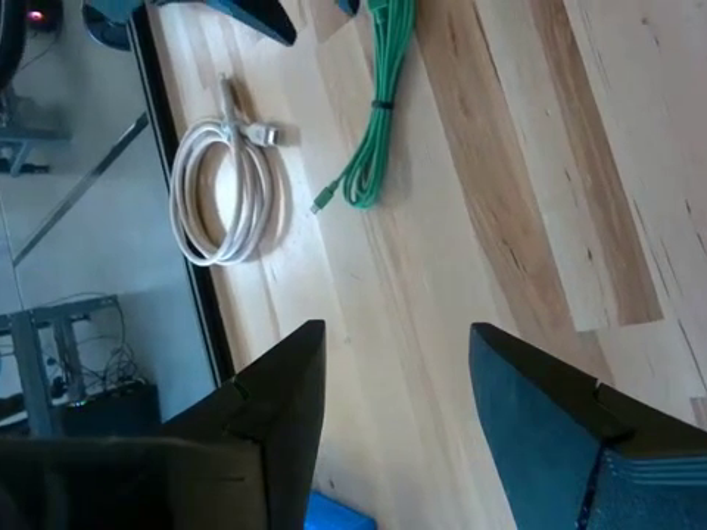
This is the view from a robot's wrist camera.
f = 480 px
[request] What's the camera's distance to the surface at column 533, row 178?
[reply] ~27.3 centimeters
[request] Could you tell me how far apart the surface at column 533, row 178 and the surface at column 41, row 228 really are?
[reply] ~419.9 centimeters
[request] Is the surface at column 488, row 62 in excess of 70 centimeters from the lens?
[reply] no
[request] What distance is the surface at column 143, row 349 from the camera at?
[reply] ~273.2 centimeters
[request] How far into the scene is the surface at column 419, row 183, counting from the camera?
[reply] ~32.8 centimeters
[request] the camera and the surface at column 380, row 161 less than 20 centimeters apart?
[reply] no
